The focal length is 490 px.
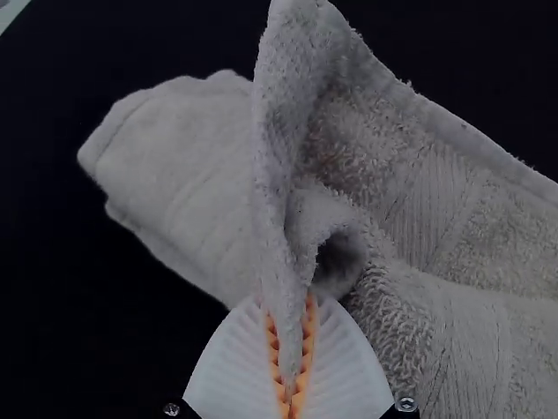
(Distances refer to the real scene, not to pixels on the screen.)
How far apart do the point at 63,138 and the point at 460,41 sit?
0.268m

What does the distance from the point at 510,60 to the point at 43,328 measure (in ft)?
1.007

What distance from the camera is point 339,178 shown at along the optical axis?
0.192 metres

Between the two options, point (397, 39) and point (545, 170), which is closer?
point (545, 170)

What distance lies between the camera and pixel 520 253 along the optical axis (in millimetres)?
181

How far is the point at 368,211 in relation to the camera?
0.191 m

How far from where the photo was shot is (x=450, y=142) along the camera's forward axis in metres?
0.200

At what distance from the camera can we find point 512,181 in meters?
0.191

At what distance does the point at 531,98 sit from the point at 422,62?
6.5cm

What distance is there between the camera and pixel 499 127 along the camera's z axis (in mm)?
211

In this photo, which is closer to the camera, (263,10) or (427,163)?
(427,163)

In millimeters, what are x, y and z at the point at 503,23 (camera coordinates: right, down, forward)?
(133, -112, 238)

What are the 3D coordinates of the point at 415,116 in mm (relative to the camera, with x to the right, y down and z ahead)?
(59, -41, 202)

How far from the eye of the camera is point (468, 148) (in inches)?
7.79

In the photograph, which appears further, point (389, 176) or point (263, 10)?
point (263, 10)

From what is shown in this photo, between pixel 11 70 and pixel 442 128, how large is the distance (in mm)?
374

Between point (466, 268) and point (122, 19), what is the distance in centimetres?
31.5

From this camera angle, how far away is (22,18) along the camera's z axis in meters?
0.396

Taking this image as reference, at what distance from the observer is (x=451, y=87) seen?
0.755 ft

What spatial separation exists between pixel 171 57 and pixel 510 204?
9.21 inches

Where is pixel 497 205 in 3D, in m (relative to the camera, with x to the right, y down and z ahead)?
(0.093, -0.002, 0.189)
